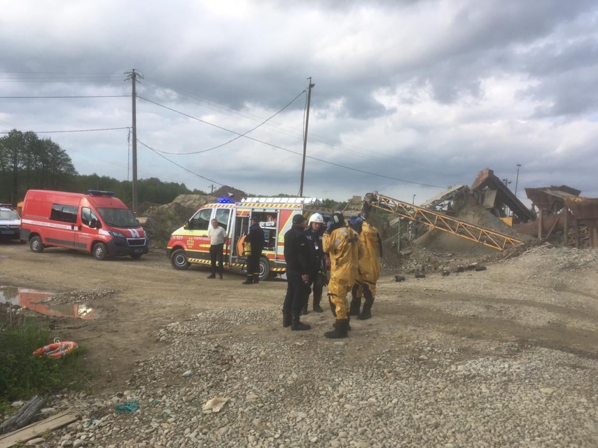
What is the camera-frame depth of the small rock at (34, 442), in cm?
351.5
